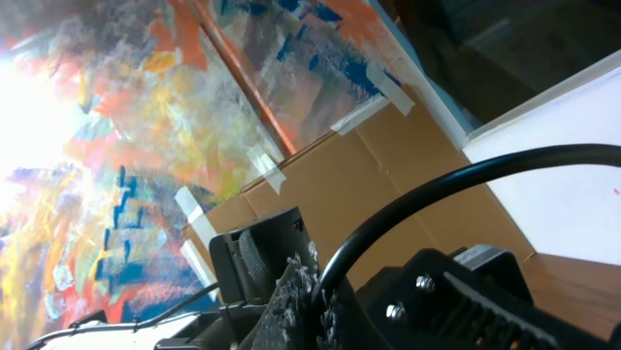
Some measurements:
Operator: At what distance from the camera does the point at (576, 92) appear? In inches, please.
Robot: From where the picture was taken, the point at (576, 92) is about 20.8 in away.
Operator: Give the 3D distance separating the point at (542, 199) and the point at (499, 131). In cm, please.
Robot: A straight line from the point at (542, 199) to the point at (499, 131) would be 18.8 cm long.
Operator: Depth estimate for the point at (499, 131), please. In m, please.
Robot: Seen from the camera, the point at (499, 131) lies at a depth of 0.754 m.
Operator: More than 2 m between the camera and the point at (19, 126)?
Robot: no
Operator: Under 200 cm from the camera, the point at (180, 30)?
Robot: yes
